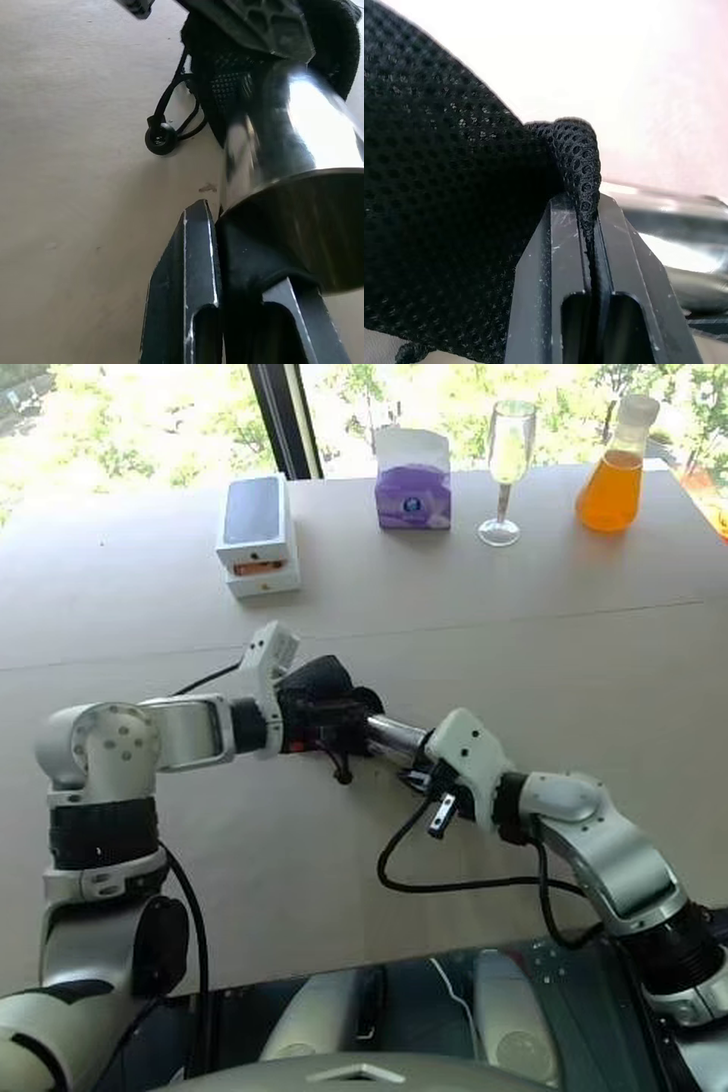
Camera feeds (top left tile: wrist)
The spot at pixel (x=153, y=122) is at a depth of 15 cm.
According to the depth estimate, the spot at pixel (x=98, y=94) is 20 cm from the camera.
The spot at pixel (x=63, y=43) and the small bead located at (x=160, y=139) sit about 16 cm from each other.
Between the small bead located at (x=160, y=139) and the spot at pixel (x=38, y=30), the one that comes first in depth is the small bead located at (x=160, y=139).
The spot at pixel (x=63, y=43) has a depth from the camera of 25 cm.
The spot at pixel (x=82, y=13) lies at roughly 28 cm from the camera.
